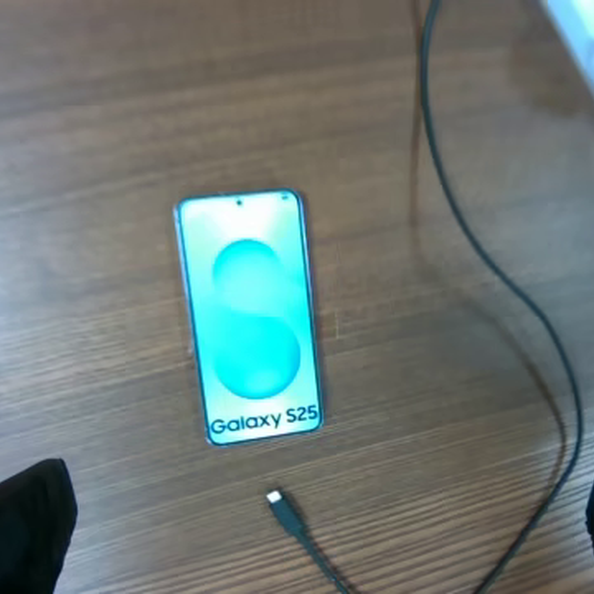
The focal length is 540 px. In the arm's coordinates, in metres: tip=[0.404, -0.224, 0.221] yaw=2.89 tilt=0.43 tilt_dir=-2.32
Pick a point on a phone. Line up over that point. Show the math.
Phone: at (254, 330)
Spot straight below the gripper: (254, 324)
Gap right in the picture ~ 0.001 m
Gap up in the picture ~ -0.004 m
Picture right, in the arm's axes = (cos(yaw), sin(yaw)) = (cos(2.89), sin(2.89)) = (-0.969, 0.249)
Picture up, in the arm's axes = (-sin(yaw), cos(yaw)) = (-0.249, -0.969)
Move = gap right * picture right + gap up * picture up = 0.001 * (-0.969, 0.249) + (-0.004) * (-0.249, -0.969) = (0.000, 0.004) m
New position = tip + move = (0.404, -0.224) + (0.000, 0.004) = (0.404, -0.220) m
Distance to move = sqrt(0.000**2 + 0.004**2) = 0.004 m
Lined up to begin with (within 0.02 m)? 0.004 < 0.02, so yes
